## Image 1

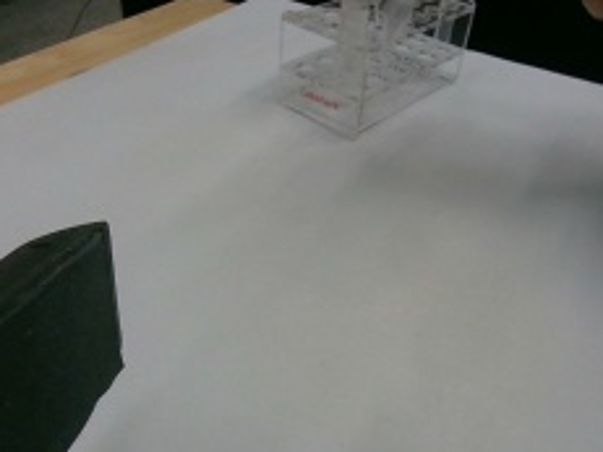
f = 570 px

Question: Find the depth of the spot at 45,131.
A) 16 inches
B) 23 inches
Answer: A

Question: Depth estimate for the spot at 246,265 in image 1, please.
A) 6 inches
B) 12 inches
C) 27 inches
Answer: B

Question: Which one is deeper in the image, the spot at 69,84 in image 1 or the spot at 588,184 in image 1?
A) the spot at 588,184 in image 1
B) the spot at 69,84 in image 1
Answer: B

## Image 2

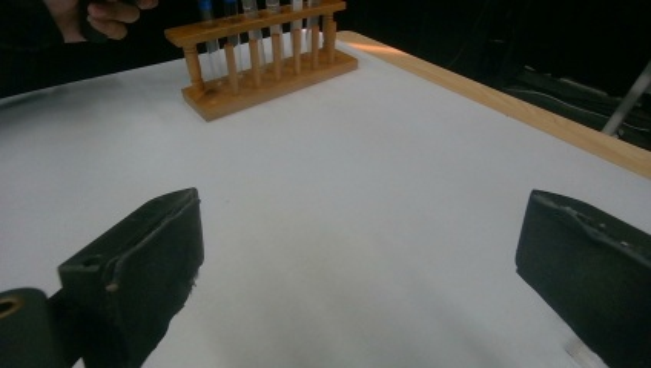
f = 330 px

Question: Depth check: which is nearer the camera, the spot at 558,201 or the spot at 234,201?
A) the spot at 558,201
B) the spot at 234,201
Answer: A

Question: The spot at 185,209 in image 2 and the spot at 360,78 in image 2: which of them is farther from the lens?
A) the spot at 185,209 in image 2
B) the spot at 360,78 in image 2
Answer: B

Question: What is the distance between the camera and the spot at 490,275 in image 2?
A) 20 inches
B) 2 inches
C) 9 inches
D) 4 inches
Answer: C

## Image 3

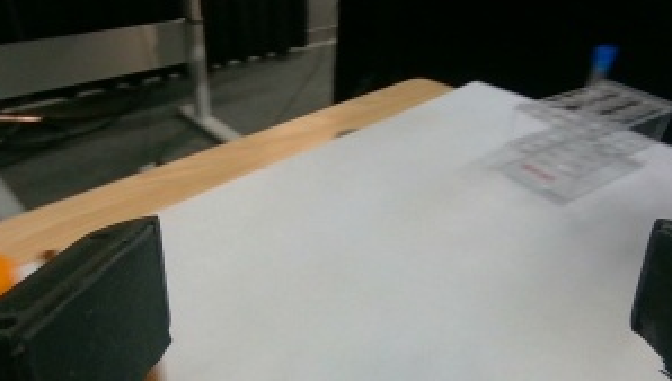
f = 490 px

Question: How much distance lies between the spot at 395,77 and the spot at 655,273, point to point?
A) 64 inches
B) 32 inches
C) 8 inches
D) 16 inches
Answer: A

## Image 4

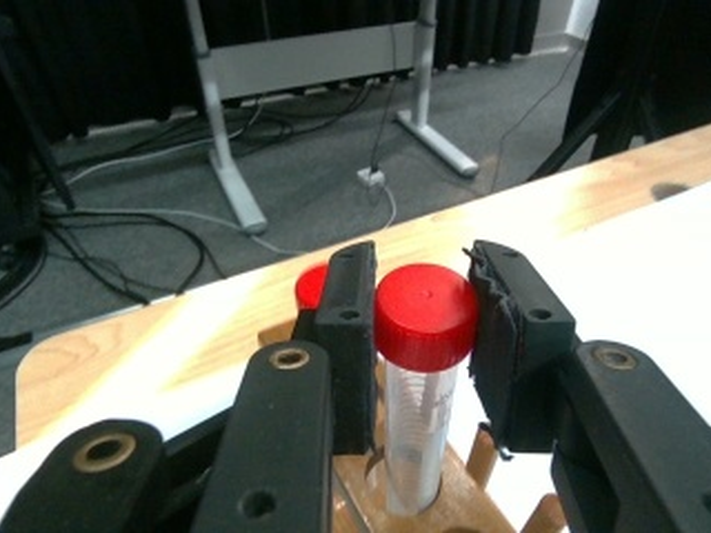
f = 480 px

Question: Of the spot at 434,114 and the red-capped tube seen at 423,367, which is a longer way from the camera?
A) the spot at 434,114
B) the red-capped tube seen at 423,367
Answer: A

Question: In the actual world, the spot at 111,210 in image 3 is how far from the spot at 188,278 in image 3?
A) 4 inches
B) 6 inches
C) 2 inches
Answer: B

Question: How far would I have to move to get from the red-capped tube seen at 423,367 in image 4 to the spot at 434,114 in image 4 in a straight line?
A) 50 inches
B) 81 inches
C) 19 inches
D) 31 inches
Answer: B

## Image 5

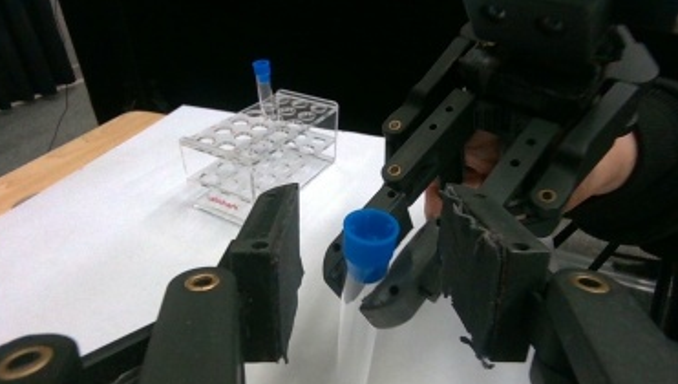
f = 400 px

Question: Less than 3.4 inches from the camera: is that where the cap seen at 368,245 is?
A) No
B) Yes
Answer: A

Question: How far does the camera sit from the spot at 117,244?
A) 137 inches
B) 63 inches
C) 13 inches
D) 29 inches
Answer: C

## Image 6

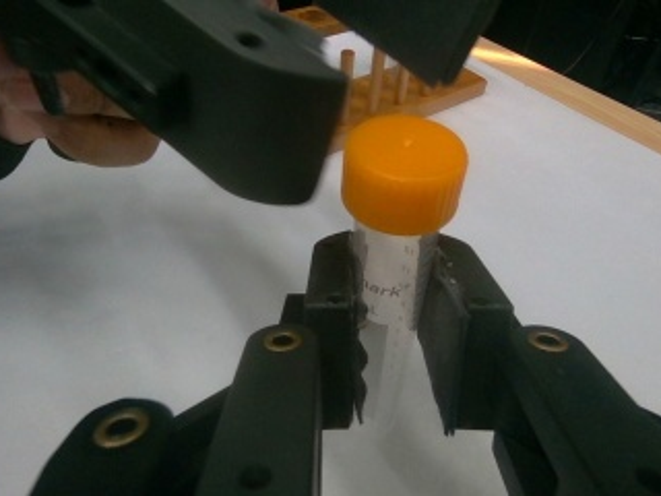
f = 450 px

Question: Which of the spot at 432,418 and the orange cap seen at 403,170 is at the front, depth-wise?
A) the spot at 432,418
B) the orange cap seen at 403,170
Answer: B

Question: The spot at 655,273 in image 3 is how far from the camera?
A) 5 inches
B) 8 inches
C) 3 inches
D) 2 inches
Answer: C

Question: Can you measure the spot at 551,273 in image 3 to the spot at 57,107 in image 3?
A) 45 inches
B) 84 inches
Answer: B

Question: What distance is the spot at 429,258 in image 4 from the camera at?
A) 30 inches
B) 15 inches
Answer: B

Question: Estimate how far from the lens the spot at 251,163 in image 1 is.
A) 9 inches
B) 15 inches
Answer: B

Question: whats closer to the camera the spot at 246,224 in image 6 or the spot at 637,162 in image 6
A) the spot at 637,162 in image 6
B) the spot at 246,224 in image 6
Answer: B

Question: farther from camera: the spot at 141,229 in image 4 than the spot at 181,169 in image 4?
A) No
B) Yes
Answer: A

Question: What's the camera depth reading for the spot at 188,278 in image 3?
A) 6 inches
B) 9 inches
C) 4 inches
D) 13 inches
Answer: D

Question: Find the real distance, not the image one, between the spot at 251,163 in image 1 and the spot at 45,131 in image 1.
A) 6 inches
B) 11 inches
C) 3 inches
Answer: A

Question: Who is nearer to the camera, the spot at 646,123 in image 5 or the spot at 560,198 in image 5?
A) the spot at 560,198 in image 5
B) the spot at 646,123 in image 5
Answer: A

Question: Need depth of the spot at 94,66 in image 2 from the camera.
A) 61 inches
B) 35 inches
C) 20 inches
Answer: C

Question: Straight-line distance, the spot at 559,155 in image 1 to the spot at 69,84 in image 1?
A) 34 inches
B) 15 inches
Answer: B

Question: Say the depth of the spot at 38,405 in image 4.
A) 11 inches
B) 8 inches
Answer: A

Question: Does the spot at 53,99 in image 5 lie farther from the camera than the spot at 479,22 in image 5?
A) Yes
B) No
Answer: A

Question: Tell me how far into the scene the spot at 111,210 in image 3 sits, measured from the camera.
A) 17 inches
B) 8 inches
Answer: A

